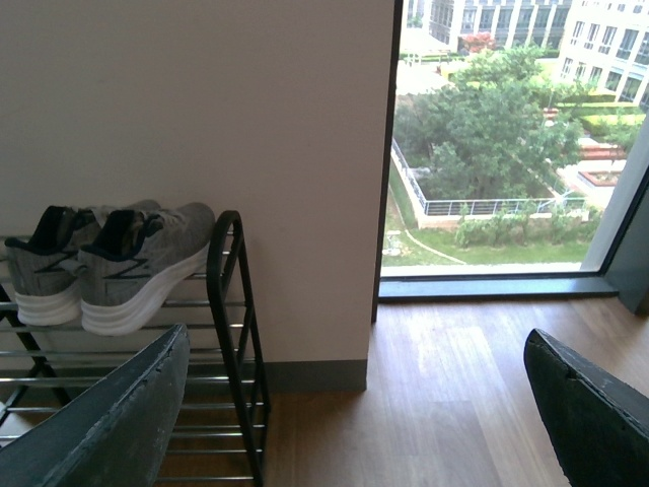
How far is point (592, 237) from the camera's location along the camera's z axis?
4.059ft

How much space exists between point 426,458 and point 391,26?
0.813 metres

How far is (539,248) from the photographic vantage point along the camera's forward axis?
125.0 cm

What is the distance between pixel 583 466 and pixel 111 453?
8.9 cm

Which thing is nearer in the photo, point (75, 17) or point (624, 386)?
point (624, 386)

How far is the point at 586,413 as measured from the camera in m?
0.078

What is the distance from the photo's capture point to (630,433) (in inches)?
2.71

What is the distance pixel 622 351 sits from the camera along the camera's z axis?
1114mm

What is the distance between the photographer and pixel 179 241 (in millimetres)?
484

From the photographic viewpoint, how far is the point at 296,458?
85.0 cm

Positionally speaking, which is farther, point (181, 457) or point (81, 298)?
point (181, 457)

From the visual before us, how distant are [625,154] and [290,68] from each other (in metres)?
1.015

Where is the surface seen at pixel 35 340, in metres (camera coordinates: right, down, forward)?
(-0.559, 0.178, 0.773)

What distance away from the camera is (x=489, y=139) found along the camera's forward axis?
102.0 centimetres

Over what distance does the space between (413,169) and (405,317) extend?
0.442 metres

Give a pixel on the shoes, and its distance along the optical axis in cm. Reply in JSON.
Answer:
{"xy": [137, 264], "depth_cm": 44.0}

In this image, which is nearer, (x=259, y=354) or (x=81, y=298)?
(x=81, y=298)

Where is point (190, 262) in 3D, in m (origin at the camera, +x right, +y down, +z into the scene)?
(-0.168, 0.018, 0.504)
